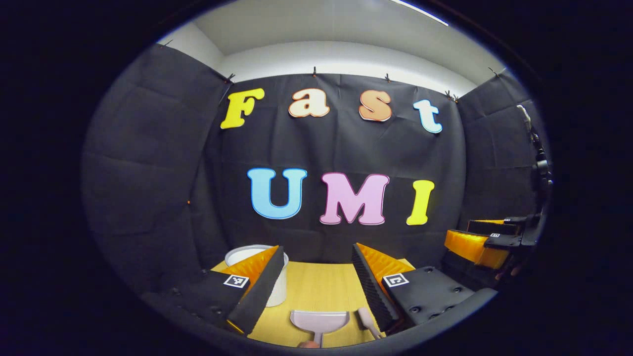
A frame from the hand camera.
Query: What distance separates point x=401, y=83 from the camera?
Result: 538 mm
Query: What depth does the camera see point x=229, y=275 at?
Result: 68 mm
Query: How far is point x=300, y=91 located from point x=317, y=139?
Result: 276 mm
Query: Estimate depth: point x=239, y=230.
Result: 552 mm
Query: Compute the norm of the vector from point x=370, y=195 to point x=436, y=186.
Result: 298 mm
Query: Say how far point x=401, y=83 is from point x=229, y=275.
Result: 890 mm
